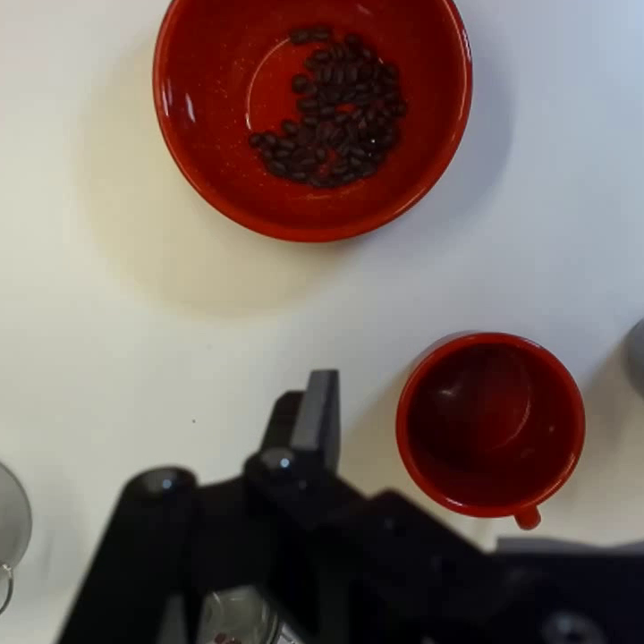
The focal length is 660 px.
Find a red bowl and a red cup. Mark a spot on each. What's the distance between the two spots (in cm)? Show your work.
Red bowl: at (226, 59), depth ~ 36.7 cm
Red cup: at (488, 414), depth ~ 39.7 cm
Offset in the image plane ~ 25.3 cm
Depth offset = 39.7 - 36.7 = 3.0 cm
Straight-line distance = sqrt(offset in the image plane**2 + depth offset**2) = sqrt(25.3**2 + 3.0**2) = 25.5 cm
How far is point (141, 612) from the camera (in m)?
0.083
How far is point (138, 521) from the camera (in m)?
0.100
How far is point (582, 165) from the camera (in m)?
0.388
